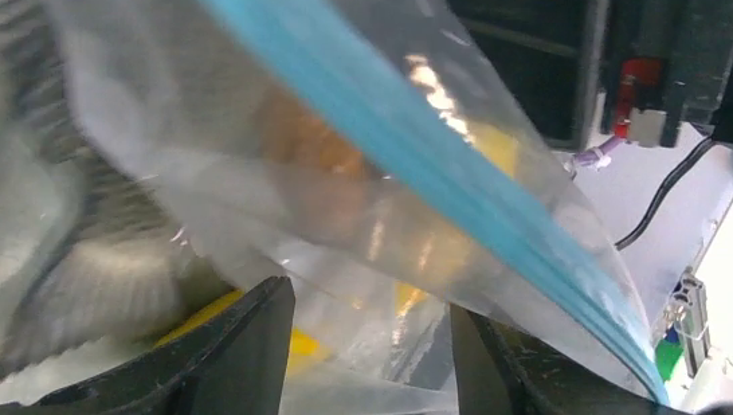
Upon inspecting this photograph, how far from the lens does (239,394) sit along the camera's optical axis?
0.10m

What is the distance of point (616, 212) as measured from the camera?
427 millimetres

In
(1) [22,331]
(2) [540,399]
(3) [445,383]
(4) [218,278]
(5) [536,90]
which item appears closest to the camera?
(2) [540,399]

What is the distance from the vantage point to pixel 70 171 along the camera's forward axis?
0.504 ft

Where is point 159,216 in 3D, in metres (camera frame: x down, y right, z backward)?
(0.003, -0.062, -0.175)

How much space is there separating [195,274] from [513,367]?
131 mm

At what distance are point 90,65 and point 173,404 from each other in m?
0.11

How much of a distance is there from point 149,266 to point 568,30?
0.442ft

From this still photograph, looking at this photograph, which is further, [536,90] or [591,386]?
[536,90]

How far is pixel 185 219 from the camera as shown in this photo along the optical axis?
7.10 inches

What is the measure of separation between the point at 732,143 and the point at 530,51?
14.8cm

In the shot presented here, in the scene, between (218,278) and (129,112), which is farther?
(218,278)

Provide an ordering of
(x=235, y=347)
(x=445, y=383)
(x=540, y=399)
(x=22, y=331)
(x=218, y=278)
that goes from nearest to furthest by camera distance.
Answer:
1. (x=540, y=399)
2. (x=235, y=347)
3. (x=22, y=331)
4. (x=218, y=278)
5. (x=445, y=383)

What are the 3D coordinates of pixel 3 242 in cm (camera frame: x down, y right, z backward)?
(0.9, -9.1, -14.8)

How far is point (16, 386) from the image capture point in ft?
0.54

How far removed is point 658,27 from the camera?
0.11 m

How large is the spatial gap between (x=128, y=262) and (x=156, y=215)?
1.6 centimetres

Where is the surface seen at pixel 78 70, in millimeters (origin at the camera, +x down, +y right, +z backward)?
(-34, -71, -147)

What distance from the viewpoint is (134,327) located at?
0.18 meters

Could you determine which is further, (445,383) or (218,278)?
(445,383)

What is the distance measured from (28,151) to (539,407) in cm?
13.4

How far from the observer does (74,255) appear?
0.531 ft

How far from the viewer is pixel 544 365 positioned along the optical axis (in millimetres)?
87
